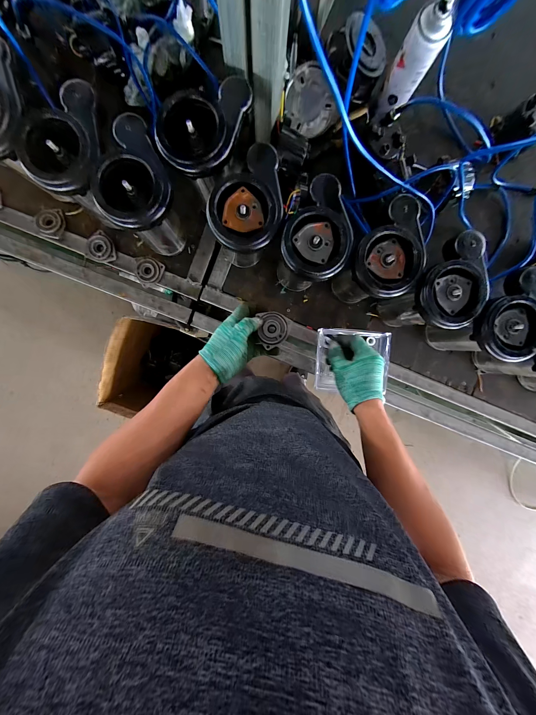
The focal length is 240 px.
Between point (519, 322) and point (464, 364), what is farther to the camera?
point (464, 364)

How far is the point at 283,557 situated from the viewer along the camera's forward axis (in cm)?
18.7

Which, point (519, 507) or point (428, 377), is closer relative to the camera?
point (428, 377)

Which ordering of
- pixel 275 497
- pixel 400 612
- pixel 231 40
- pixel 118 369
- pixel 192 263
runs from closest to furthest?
pixel 400 612 → pixel 275 497 → pixel 231 40 → pixel 192 263 → pixel 118 369

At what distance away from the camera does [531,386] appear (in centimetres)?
60.6

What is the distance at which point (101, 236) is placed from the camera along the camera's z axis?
557mm

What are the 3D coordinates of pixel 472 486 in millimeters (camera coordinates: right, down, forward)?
(1269, 805, 1520)

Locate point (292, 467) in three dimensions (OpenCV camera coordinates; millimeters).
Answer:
(28, 127, 282)

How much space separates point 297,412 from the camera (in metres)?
0.38

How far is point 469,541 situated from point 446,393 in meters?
1.67

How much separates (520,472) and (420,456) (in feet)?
1.69

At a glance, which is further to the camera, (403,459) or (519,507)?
(519,507)

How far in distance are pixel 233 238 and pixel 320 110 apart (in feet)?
1.21

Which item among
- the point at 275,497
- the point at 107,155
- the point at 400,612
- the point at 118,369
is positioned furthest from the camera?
the point at 118,369

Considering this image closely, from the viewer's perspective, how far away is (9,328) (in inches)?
53.59

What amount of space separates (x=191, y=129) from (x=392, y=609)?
2.022ft

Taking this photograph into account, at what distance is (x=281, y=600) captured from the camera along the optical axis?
6.38 inches

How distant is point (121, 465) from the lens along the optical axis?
327 millimetres

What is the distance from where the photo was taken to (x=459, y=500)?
5.034 feet

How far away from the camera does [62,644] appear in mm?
144

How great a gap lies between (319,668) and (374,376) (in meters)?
0.32

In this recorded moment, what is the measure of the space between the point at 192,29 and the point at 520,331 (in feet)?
2.71

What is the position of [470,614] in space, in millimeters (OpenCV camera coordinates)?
(199, 252, 239)
